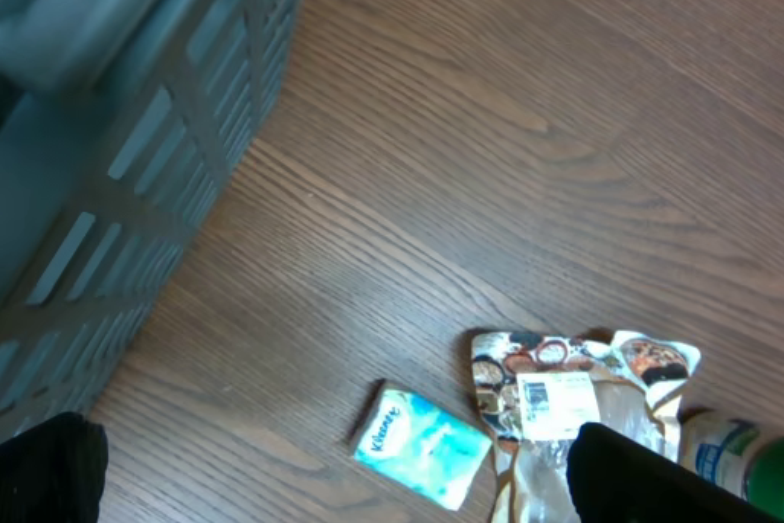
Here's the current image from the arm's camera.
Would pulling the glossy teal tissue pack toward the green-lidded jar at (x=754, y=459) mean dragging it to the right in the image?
Yes
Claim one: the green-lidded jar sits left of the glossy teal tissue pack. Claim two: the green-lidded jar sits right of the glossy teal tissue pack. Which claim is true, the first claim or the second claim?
The second claim
